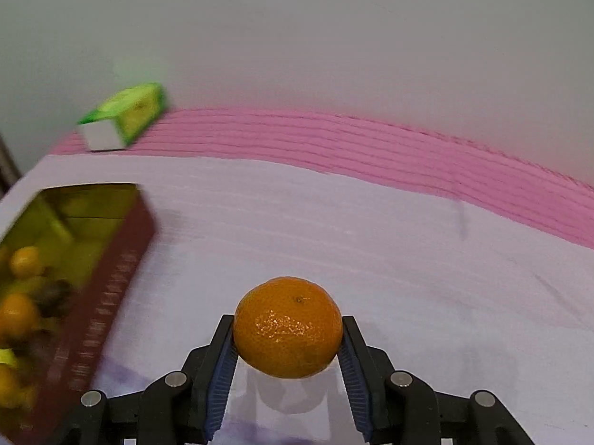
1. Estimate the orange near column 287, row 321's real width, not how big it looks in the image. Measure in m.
about 0.039 m
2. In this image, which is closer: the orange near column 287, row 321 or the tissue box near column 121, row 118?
the orange
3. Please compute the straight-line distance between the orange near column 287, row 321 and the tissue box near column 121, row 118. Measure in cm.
about 40.7 cm
